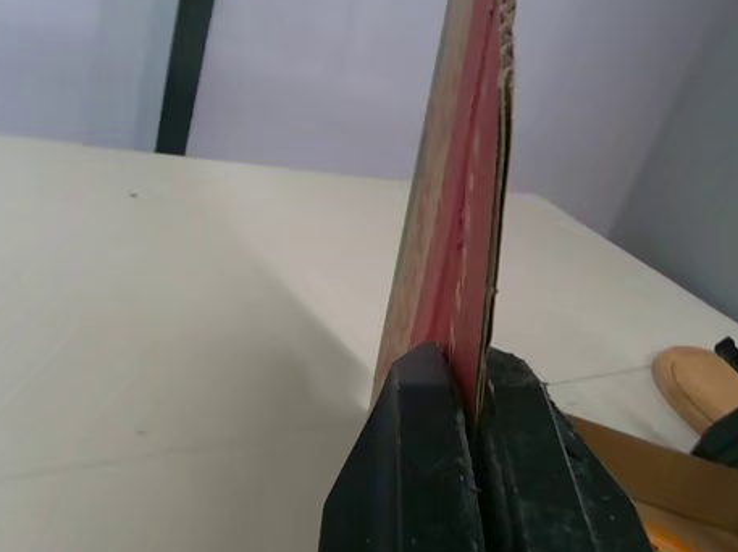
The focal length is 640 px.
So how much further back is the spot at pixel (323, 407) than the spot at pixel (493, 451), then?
30.5 cm
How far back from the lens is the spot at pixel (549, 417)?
7.0 cm
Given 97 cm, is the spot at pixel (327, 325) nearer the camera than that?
yep
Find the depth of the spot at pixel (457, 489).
6.0 cm
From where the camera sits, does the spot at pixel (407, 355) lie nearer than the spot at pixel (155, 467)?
yep
